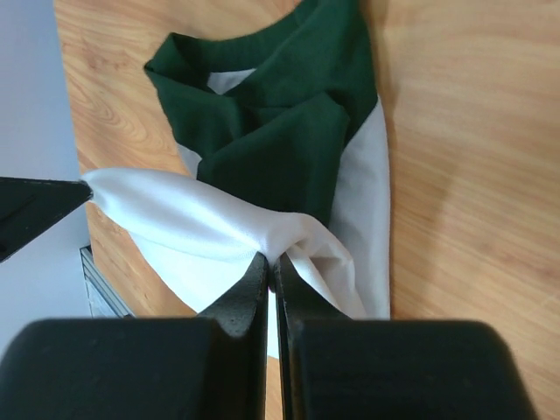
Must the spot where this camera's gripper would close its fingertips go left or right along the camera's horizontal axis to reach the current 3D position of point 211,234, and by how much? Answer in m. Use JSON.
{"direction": "left", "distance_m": 0.030}

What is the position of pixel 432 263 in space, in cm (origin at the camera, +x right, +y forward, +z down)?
(9.4, 20.3, 3.3)

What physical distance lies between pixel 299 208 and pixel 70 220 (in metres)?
0.643

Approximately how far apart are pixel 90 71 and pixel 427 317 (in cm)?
48.8

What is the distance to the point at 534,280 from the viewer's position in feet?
0.554

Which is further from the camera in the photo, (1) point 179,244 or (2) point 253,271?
(1) point 179,244

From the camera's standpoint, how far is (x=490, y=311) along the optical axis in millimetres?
188

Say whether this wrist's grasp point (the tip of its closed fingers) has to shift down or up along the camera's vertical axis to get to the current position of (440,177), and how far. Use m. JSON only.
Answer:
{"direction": "up", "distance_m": 0.038}

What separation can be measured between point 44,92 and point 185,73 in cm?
42.2

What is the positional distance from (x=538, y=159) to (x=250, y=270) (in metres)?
0.142

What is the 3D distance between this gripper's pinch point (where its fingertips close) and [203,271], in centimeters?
6.2

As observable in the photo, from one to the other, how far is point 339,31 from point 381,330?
0.625ft

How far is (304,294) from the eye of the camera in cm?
9.0

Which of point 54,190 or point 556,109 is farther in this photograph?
point 54,190

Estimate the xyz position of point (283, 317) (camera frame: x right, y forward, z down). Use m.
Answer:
(0.002, 0.074, 0.024)

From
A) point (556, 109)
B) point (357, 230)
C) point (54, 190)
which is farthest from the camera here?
point (54, 190)

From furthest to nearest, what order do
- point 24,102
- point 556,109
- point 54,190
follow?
point 24,102
point 54,190
point 556,109

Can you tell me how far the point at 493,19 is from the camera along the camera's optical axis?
149 millimetres

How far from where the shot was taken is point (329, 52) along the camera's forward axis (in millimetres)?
194

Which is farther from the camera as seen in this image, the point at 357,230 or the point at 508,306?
the point at 357,230

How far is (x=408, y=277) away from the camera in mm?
217

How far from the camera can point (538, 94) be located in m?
0.146

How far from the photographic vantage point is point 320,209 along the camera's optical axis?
0.218m

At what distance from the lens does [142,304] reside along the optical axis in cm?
58.4

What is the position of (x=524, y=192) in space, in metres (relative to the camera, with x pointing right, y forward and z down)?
(0.119, 0.161, -0.007)

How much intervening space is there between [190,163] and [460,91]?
0.222 meters

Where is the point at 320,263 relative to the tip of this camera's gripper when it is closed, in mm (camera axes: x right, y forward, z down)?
(25, 33, 9)
